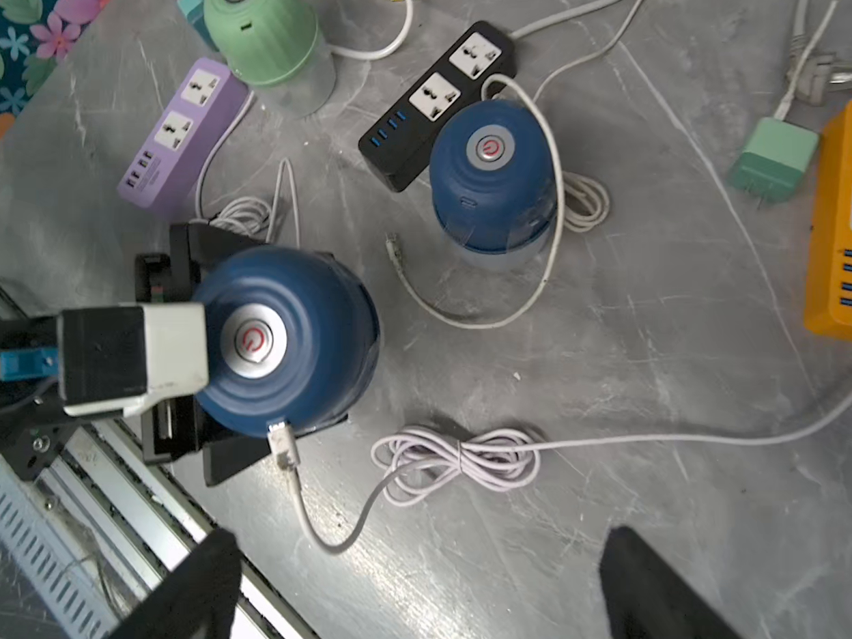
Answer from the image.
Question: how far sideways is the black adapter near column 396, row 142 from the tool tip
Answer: Left: 1.2 centimetres

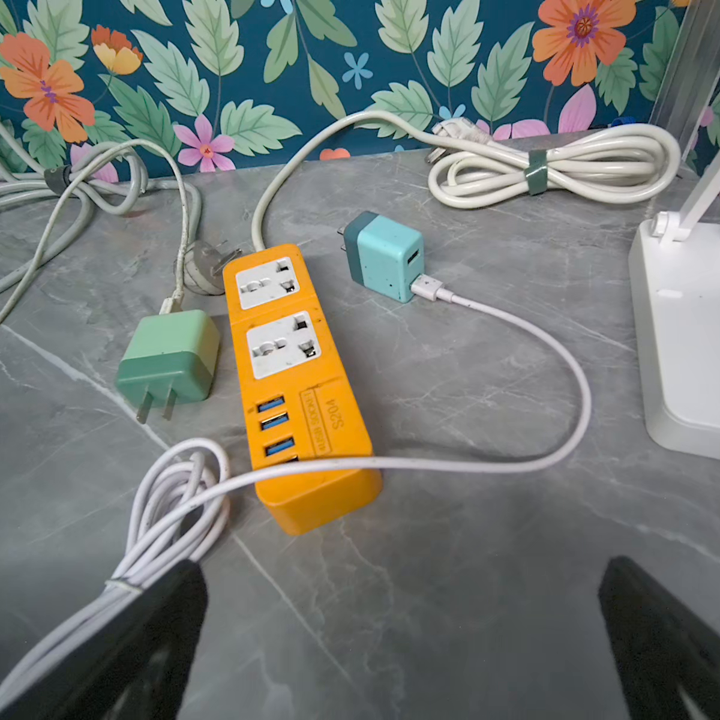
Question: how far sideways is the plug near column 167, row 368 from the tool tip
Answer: Left: 12.1 centimetres

